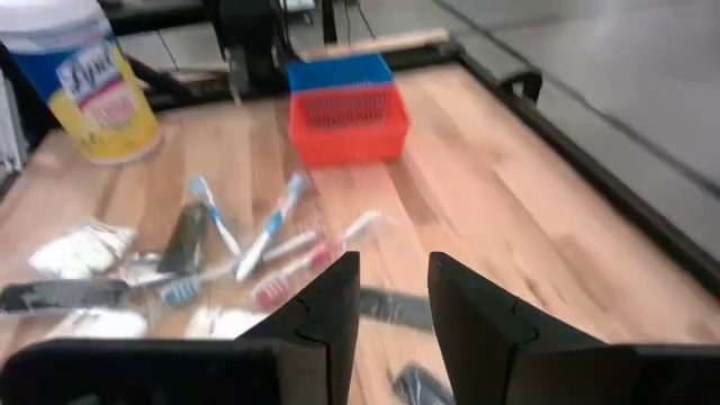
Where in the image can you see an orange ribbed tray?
[350,124]

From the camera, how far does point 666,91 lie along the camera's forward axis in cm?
234.1

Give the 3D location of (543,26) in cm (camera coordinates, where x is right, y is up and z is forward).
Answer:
(162.7, 157.4, 320.4)

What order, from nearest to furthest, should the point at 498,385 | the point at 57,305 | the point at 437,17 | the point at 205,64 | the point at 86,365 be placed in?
the point at 86,365, the point at 498,385, the point at 57,305, the point at 205,64, the point at 437,17

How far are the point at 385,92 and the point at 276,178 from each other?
201 millimetres

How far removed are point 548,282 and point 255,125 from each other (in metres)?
0.461

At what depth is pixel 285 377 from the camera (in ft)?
0.123

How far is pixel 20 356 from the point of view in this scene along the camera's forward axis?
3.5cm

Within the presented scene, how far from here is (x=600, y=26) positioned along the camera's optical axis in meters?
3.126

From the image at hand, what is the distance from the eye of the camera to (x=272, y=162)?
20.01 inches

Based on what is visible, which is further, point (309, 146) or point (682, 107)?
point (682, 107)

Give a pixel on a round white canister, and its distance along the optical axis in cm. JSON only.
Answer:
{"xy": [89, 82], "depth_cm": 44.5}

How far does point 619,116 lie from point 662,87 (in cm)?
55.4

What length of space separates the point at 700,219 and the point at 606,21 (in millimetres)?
2428

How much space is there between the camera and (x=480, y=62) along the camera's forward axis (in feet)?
2.193

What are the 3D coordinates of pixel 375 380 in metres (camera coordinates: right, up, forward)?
(0.012, -0.141, 0.292)

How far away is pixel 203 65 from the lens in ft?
2.469

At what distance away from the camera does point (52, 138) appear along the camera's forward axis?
581 millimetres

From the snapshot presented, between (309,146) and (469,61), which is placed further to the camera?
(469,61)
